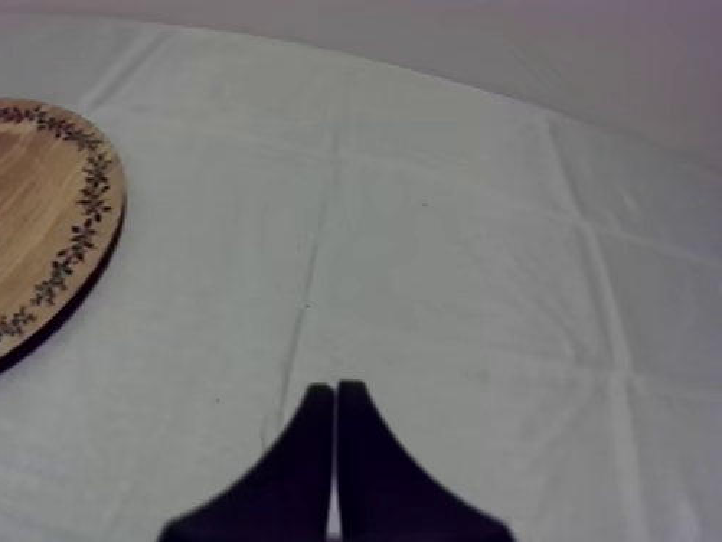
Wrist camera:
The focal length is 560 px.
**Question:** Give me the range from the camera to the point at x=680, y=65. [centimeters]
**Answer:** 56.2cm.

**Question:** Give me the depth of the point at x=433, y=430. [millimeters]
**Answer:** 302mm.

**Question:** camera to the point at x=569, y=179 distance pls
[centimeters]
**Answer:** 52.4cm.

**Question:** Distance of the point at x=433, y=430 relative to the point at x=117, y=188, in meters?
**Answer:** 0.262m.

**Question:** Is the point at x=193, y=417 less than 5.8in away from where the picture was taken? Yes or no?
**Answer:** No.

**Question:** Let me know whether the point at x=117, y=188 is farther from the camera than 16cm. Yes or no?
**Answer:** Yes.

